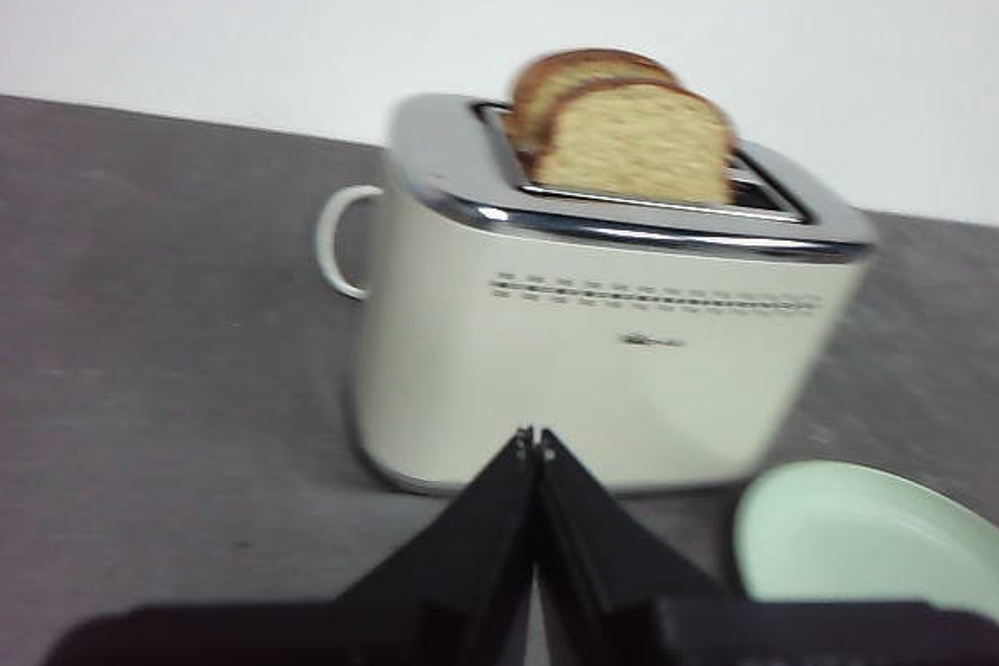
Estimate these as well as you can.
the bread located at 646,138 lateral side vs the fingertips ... right
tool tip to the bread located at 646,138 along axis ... 26 centimetres
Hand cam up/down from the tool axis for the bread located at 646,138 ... up
